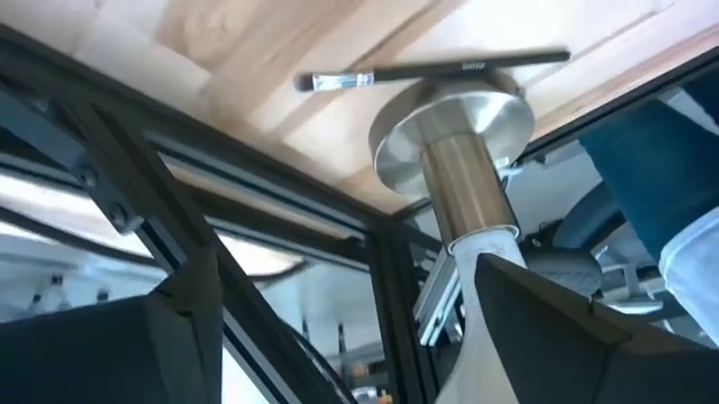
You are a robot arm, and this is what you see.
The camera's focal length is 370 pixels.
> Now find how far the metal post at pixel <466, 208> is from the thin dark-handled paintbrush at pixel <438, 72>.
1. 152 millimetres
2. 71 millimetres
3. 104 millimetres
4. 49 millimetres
2
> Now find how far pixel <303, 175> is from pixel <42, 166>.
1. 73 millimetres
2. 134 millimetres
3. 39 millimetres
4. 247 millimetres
2
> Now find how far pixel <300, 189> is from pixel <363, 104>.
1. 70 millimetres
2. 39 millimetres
1
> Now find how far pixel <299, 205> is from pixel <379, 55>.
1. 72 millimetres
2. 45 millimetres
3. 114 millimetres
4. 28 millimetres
3
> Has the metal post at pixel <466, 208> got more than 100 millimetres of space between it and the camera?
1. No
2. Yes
2
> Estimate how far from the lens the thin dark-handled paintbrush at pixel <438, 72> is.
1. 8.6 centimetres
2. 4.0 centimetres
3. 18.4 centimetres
3
